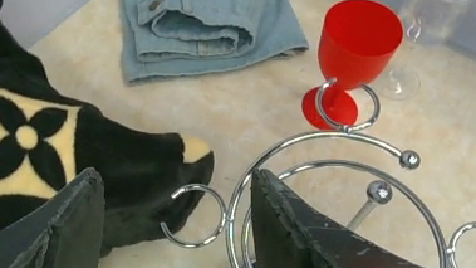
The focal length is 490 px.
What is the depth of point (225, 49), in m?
0.70
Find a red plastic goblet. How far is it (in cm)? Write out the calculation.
Position in the image: (362, 32)
Edge pixels: (318, 57), (380, 73)
Apparent size = √((380 - 318)² + (73 - 57)²) = 64 px
Physical size ≈ 6.9 cm
Depth = focal length · physical size / apparent size = 490 · 6.9 / 64 = 52.8 cm
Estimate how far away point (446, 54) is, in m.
0.71
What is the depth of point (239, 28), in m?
0.69
